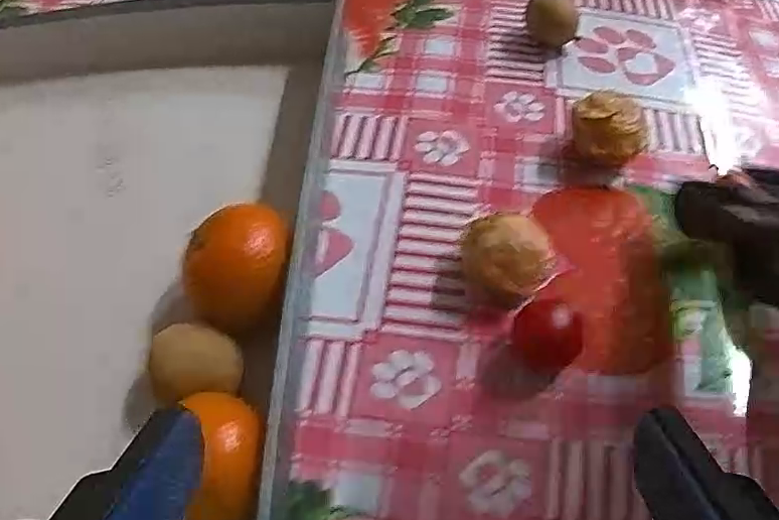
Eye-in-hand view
Would you say the cherry tomato at 548,329 is wider than 40 millimeters?
no
If I'm looking through this camera, how far away is the tray at 84,138?
237 millimeters
Tell me how far it is between the tray at 84,138 and the cherry tomato at 548,329.
203 millimeters
